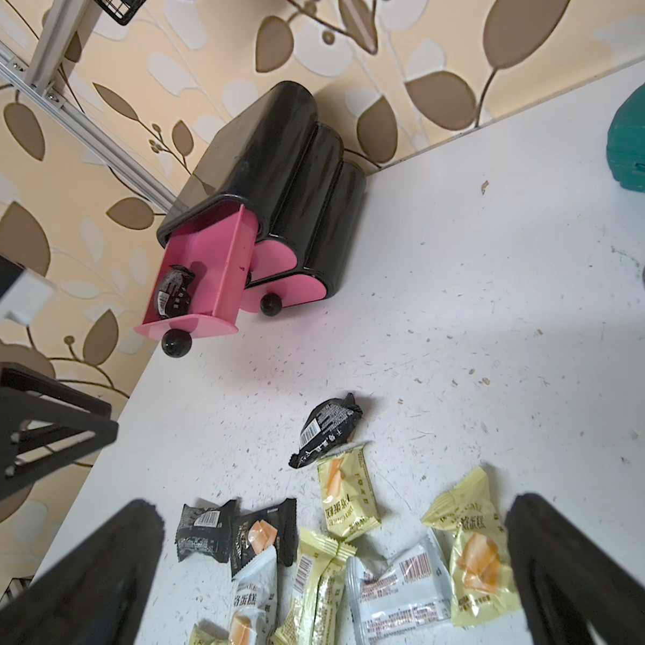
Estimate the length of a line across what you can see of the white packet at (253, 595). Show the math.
Physical span ≈ 3.8 cm
Edge pixels: (233, 594), (277, 597)
Span in pixels = √((277 − 233)² + (597 − 594)²) = 44 px
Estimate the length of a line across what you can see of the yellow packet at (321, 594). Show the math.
Physical span ≈ 3.7 cm
Edge pixels: (292, 587), (341, 600)
Span in pixels = √((341 − 292)² + (600 − 587)²) = 51 px
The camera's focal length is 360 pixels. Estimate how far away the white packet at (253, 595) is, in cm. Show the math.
Distance = focal length × physical span / span in pixels = 360 × 3.8 / 44 = 31.1 cm
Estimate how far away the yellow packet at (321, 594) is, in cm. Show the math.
Distance = focal length × physical span / span in pixels = 360 × 3.7 / 51 = 26.1 cm
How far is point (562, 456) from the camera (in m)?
0.237
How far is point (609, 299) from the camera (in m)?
0.266
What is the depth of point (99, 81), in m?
0.643
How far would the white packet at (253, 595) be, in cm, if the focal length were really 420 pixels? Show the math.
Distance = focal length × physical span / span in pixels = 420 × 3.8 / 44 = 36.3 cm
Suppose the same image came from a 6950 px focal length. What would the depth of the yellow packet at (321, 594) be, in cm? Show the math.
Distance = focal length × physical span / span in pixels = 6950 × 3.7 / 51 = 504.2 cm
